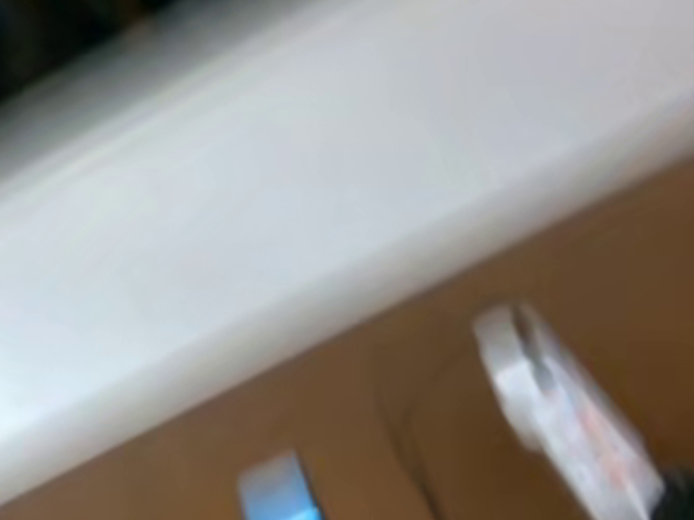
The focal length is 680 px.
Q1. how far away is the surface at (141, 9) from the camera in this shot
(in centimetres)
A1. 190.5 cm

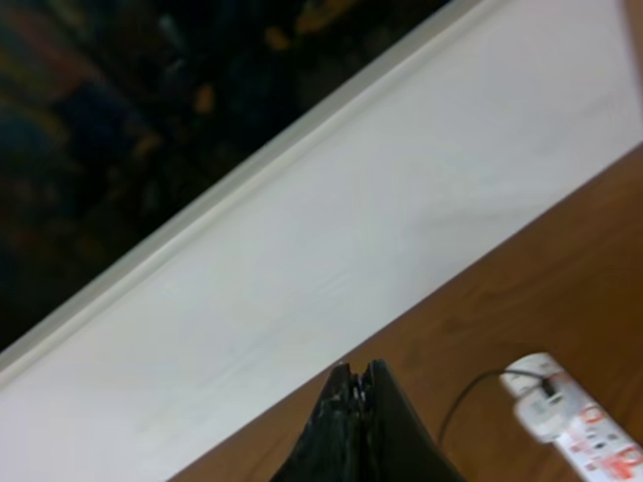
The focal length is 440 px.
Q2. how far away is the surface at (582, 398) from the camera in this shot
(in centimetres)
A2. 49.2 cm

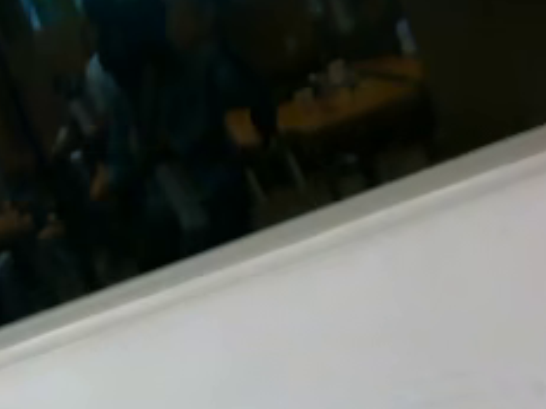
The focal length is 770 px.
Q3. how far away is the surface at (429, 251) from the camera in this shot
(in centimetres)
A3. 81.5 cm

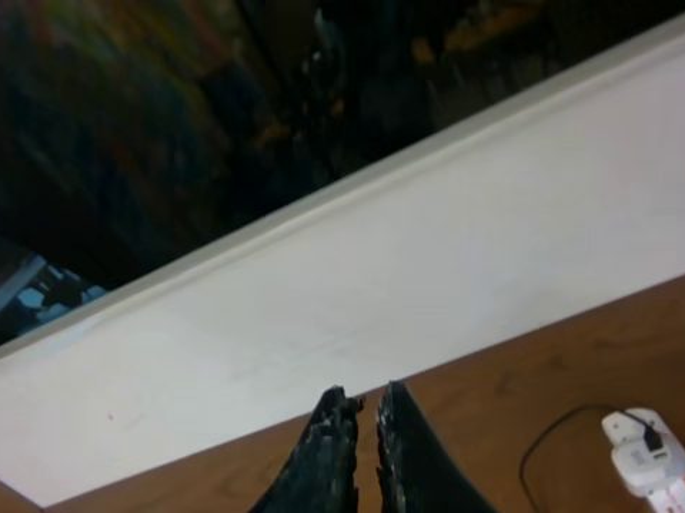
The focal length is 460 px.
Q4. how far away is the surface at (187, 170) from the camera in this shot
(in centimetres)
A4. 179.8 cm

